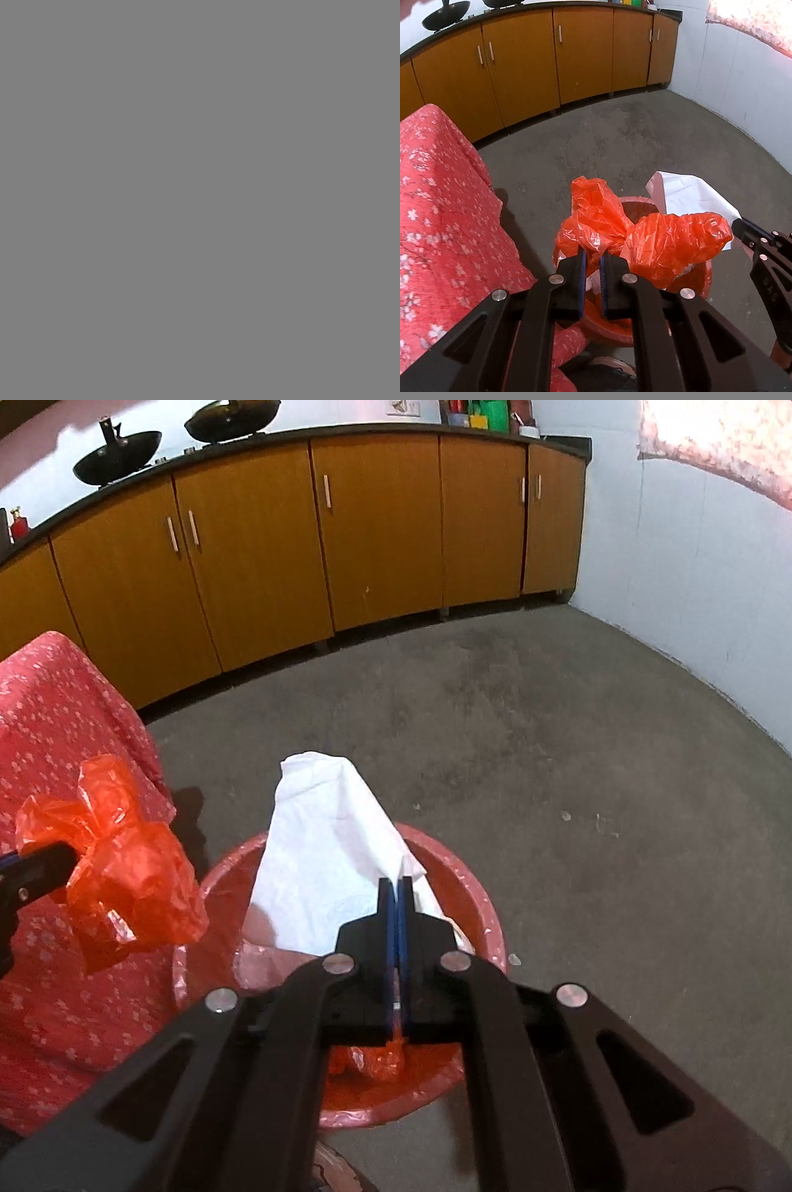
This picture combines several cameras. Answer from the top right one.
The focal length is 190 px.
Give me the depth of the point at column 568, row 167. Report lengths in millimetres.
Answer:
837
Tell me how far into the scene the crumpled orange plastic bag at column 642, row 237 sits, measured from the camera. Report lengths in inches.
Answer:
4.4
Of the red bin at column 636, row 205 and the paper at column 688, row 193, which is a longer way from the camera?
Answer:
red bin
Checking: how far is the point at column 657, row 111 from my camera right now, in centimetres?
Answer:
119.1
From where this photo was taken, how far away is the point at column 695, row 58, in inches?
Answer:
43.8
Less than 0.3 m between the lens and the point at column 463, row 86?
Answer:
No
